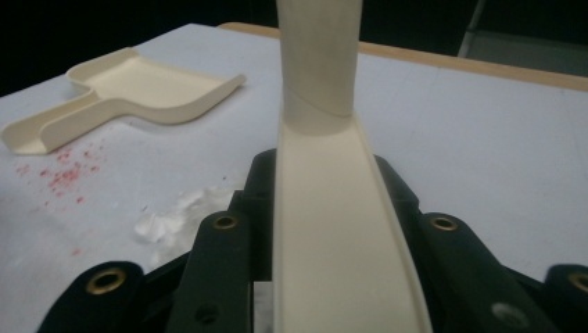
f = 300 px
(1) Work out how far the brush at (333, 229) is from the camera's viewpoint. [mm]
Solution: The camera is 75 mm from the brush at (333, 229).
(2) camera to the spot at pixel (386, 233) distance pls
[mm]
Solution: The spot at pixel (386, 233) sits about 73 mm away.
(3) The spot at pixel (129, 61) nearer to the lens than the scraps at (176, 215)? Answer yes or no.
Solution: No.
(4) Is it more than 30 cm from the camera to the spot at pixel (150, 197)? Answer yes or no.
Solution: No.
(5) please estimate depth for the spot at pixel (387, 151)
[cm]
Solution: Estimated at 23.6 cm.
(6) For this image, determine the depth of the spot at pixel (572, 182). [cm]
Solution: I'd estimate 20.9 cm.
